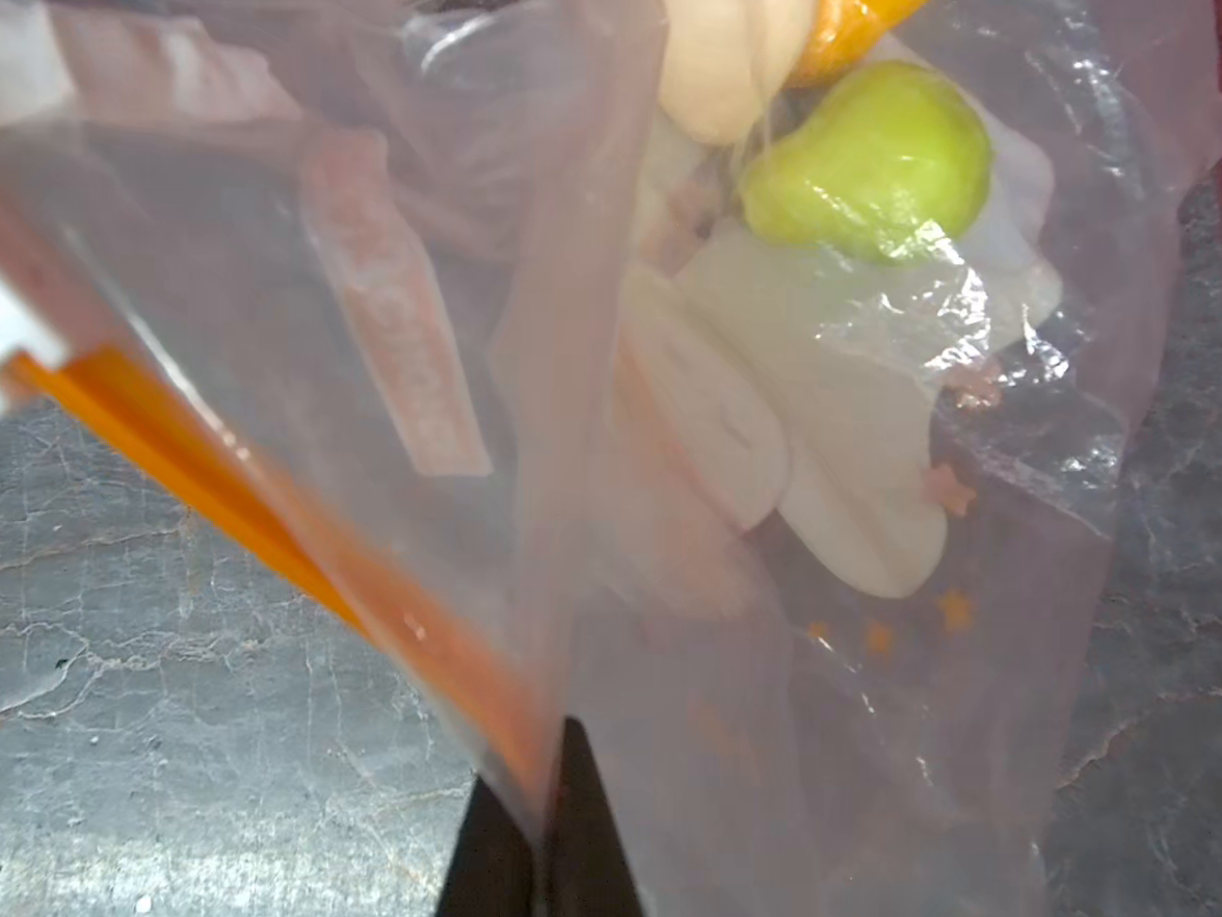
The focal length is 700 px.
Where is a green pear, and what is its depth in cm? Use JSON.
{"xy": [876, 182], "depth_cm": 25.1}
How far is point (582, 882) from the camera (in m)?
0.067
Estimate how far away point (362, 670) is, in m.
0.243
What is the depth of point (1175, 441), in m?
0.321
